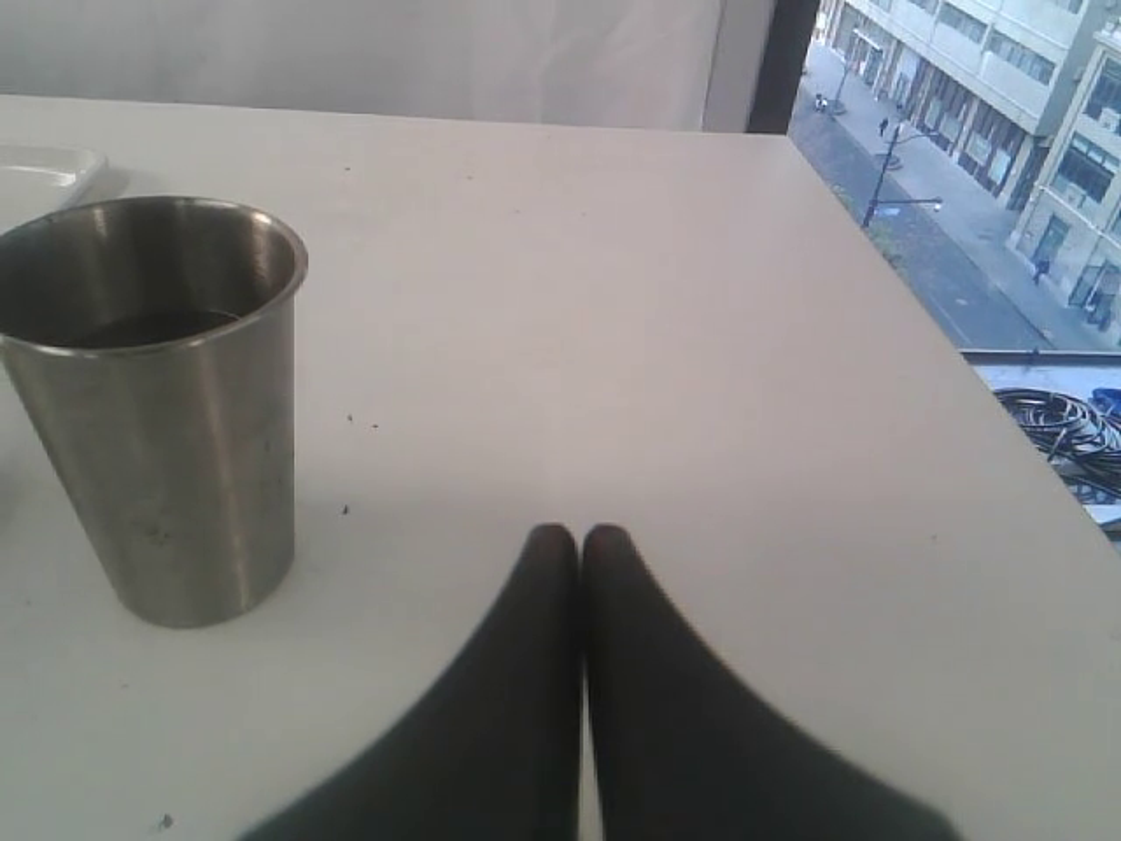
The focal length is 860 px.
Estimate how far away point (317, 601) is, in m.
0.32
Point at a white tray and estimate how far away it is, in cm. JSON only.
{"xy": [44, 179], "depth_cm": 57.4}
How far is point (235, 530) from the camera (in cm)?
28.4
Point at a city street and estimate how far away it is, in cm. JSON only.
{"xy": [974, 314], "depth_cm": 189.0}
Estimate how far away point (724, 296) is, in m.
0.52
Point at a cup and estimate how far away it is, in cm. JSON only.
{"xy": [146, 307], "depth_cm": 29.8}
